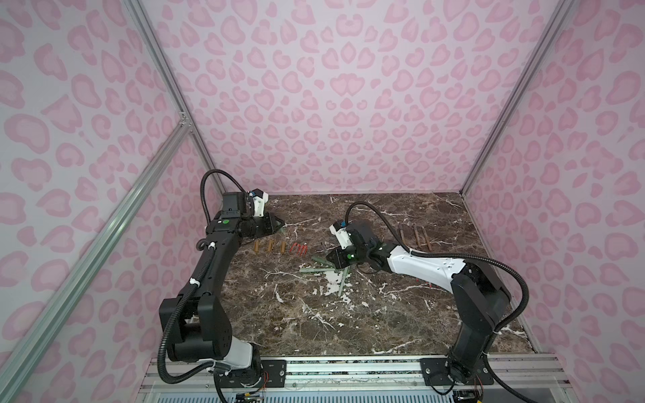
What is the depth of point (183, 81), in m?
0.866
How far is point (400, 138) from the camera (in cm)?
104.5
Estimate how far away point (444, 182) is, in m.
1.231
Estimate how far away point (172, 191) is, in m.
0.892
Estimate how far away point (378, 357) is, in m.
0.792
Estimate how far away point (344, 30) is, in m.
0.773
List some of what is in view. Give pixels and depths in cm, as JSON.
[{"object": "green pen", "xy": [303, 269], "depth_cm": 96.5}, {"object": "diagonal aluminium frame bar", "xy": [80, 269], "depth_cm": 54.2}]
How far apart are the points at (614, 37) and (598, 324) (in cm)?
72.0
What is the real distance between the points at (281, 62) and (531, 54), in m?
0.809
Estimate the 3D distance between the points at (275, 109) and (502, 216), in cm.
99.2
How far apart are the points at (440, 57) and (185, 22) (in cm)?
79.7
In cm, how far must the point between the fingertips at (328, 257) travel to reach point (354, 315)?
21.9
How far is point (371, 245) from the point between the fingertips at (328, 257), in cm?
22.1
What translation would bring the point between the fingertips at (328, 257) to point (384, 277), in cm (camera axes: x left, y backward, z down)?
-21.3, -7.5, 8.9
